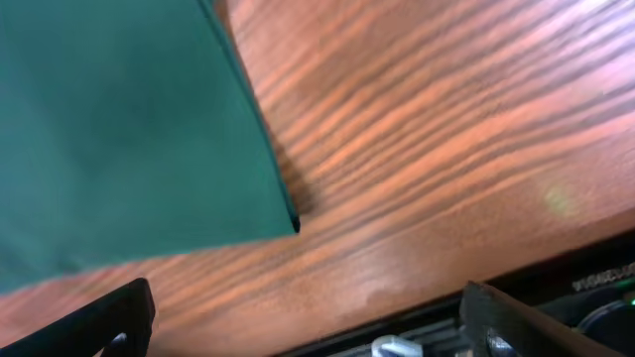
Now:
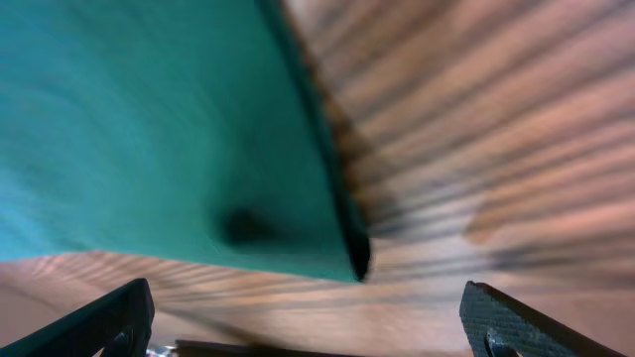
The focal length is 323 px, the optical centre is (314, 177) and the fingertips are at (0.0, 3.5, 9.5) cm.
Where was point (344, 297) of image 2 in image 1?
[284, 275]
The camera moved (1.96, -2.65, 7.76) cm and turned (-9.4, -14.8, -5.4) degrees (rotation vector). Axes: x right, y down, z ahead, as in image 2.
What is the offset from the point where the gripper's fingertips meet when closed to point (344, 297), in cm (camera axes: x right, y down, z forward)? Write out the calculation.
Match in image 1: (284, 275)
Lens distortion: small
Corrected for the turn = (284, 275) rotated by (9.4, 14.8, 5.4) degrees = (361, 220)
Disparity in y = 220 - 297 = -77 px
Pixels from centre = 220 - 177 = 43 px
Depth = (focal length · move down - pixels from centre · move ahead) / disparity = (323 · (-2.65) - 43 · 7.76) / (-77) = (-855.95 - 333.68) / (-77) = -1189.63 / (-77) = 15.4 cm
Right of the camera = (x - centre x) · depth / focal length = (344 - 314) · 15.4 / 323 = 1.4 cm
Down from the camera = (y - centre y) · depth / focal length = (297 - 177) · 15.4 / 323 = 5.7 cm
Offset = (right, down, depth) - fingertips = (1.4, 5.7, 15.4) - (0.0, 3.5, 9.5) = (1.4, 2.2, 5.9) cm
Between the fingers? no
